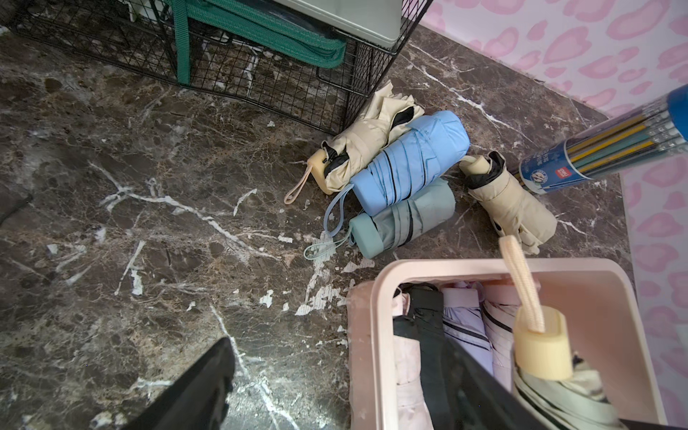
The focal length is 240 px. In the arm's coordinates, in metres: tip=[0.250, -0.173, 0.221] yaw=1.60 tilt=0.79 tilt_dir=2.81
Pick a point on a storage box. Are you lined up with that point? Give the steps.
Storage box: at (484, 265)
Spot straight below the gripper: (277, 304)
Error right in the image: about 0.153 m
Error up in the image: about 0.036 m
Image right, in the arm's axes = (cos(yaw), sin(yaw)) = (cos(1.60), sin(1.60)) = (-0.029, 1.000)
Image up, in the arm's axes = (-sin(yaw), cos(yaw)) = (-1.000, -0.029)
Move = error right * image right + error up * image up = 0.153 * (-0.029, 1.000) + 0.036 * (-1.000, -0.029) = (-0.040, 0.152) m
New position = tip + move = (0.250, -0.173) + (-0.040, 0.152) = (0.210, -0.021) m
Distance to move = sqrt((-0.040)^2 + 0.152^2) = 0.157 m
Lined up (within 0.02 m)? 0.157 >= 0.02, so no
